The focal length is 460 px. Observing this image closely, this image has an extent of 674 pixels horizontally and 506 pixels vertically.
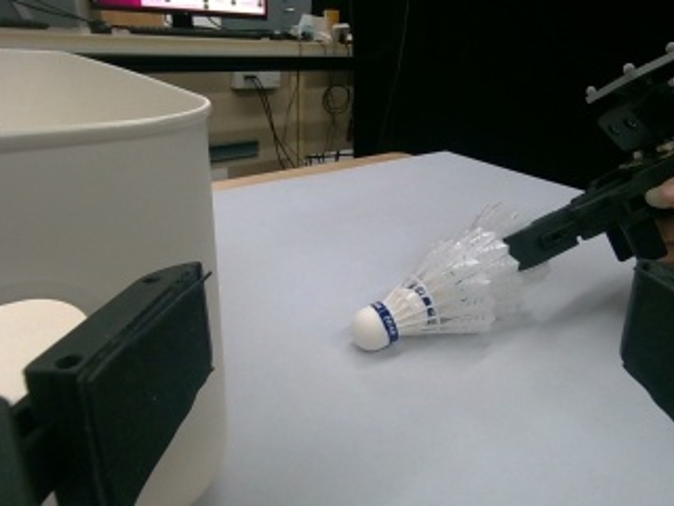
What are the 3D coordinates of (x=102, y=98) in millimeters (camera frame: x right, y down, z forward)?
(-116, -77, 233)

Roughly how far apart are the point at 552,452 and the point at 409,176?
437 millimetres

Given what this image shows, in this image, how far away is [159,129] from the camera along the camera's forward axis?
0.109m

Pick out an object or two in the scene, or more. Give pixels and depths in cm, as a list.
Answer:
- white plastic bin [55, 190]: 10.1 cm
- white shuttlecock [447, 289]: 26.5 cm

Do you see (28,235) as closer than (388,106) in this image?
Yes

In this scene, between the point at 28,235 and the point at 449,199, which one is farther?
the point at 449,199

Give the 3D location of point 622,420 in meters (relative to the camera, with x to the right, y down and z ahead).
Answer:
(0.145, 0.085, 0.221)

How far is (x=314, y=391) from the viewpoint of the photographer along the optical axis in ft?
0.788

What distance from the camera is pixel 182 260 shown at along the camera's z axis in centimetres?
13.2

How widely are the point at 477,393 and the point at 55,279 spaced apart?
20.3 centimetres

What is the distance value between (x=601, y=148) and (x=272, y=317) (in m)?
1.177

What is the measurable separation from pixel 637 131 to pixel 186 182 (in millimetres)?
281

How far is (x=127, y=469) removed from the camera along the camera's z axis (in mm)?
66

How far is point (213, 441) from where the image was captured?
0.175 m

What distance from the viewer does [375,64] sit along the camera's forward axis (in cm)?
149.4

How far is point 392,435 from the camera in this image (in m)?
0.214

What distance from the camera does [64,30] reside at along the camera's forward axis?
1.329m

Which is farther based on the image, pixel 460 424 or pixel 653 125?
pixel 653 125
